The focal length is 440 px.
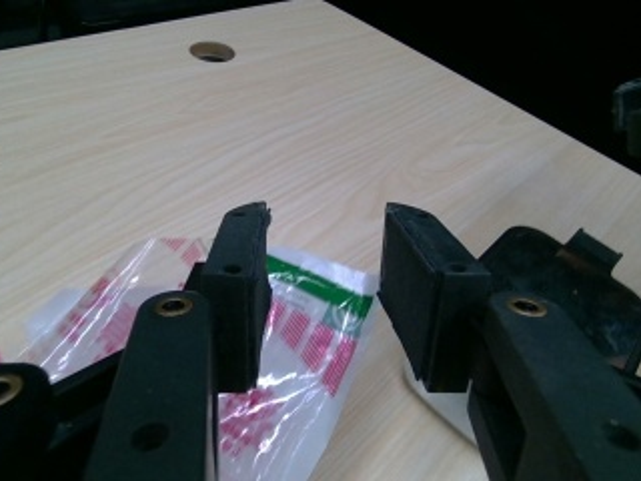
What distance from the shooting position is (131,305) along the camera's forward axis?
0.599 ft

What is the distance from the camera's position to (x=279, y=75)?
0.464 m

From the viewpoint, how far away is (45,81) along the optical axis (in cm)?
37.3

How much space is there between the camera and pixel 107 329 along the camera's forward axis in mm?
174

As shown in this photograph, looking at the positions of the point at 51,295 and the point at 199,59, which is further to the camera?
the point at 199,59

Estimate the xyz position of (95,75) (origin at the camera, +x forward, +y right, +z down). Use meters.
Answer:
(0.396, -0.213, -0.156)

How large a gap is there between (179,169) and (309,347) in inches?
7.85

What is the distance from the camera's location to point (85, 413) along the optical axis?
6.4 cm

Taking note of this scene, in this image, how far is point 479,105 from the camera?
511 millimetres

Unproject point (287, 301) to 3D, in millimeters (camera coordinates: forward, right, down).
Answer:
(206, -16, 29)

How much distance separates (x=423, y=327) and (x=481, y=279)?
0.048 feet

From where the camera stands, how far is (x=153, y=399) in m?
0.054

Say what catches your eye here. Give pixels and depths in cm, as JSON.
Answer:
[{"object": "bag", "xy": [301, 331], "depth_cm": 20.0}, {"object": "container", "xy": [577, 291], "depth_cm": 20.6}]

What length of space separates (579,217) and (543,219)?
0.131 ft

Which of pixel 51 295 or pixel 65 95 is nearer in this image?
pixel 51 295

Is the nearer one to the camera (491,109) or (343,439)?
(343,439)

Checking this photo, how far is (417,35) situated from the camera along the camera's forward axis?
733 millimetres

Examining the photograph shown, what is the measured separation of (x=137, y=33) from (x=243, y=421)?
0.453m
